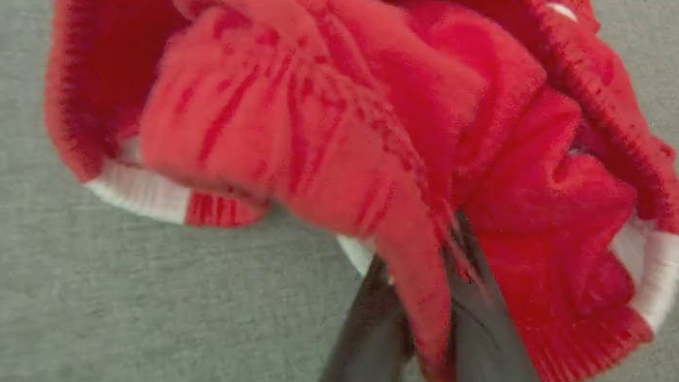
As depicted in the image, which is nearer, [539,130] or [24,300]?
[539,130]

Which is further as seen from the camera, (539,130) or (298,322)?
(298,322)

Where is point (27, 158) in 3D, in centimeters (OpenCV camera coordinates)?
(-7.5, -0.8, 13.3)

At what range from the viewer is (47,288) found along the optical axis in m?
0.121

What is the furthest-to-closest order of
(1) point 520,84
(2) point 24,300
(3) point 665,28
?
(3) point 665,28, (2) point 24,300, (1) point 520,84

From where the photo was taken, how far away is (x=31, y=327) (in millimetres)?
118

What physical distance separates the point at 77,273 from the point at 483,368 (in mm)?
98

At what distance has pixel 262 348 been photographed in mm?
122

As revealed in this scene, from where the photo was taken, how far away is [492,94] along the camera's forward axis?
9.0 cm

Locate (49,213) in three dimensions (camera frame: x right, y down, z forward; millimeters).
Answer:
(-67, 5, 128)

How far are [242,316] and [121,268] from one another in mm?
30

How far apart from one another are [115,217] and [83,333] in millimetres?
27

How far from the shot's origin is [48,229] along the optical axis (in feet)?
0.415

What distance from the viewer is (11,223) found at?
12.6cm

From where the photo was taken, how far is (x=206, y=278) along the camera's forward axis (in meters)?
0.127

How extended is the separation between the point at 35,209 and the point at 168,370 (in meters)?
0.050

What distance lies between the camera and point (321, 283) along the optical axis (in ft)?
0.425
